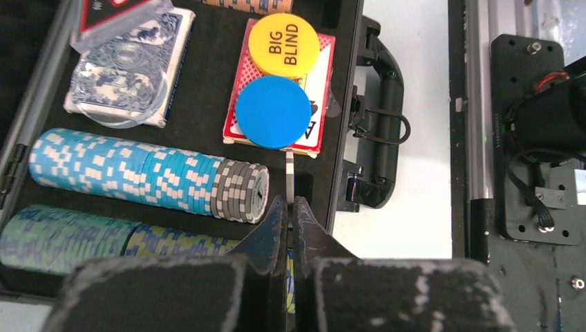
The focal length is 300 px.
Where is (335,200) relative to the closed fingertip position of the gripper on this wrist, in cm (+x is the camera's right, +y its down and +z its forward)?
(2.9, 0.5, 5.2)

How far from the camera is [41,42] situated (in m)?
0.212

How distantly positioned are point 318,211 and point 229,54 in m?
0.130

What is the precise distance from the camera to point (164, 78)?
20.1 cm

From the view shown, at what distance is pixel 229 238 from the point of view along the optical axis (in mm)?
191

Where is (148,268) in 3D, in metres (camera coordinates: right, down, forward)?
(-0.017, 0.012, 0.034)

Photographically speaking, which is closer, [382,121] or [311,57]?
[311,57]

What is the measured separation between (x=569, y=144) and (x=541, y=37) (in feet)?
0.490

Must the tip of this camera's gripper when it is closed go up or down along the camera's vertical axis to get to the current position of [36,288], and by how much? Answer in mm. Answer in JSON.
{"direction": "down", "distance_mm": 55}

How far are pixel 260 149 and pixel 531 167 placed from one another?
9.68 inches

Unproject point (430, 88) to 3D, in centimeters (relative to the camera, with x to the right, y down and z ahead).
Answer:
(13.2, -7.6, 28.7)

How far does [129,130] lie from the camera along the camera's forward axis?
0.201m

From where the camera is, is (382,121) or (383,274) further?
(382,121)

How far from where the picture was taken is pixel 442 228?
26.0 centimetres

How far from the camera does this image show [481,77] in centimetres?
29.3

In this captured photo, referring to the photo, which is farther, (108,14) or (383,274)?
(108,14)

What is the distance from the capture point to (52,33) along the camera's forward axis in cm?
20.6

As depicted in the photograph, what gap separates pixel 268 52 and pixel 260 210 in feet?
0.355

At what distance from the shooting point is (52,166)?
0.179 meters

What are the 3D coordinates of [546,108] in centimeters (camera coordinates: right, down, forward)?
(20.2, -4.7, 23.5)

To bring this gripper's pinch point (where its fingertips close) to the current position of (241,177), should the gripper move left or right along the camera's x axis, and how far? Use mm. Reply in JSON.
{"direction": "left", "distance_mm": 32}

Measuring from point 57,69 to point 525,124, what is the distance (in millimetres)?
367

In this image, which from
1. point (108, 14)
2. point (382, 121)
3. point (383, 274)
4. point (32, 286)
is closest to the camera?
point (383, 274)

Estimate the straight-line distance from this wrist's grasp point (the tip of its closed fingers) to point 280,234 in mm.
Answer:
55

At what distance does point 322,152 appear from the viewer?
0.684 feet

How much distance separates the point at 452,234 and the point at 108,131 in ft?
0.944

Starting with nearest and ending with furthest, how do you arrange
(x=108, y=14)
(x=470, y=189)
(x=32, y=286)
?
(x=32, y=286) → (x=108, y=14) → (x=470, y=189)
